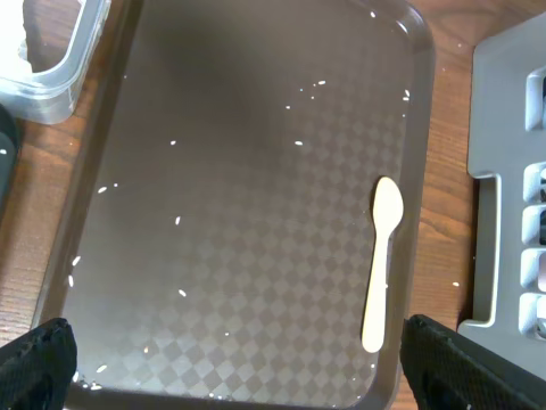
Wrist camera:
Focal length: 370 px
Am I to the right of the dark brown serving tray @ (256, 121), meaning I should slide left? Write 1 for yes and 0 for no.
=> 0
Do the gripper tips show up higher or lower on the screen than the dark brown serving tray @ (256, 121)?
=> Lower.
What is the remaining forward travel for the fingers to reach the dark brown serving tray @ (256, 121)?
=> About 247 millimeters.
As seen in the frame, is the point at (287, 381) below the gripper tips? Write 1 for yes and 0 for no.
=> 1.
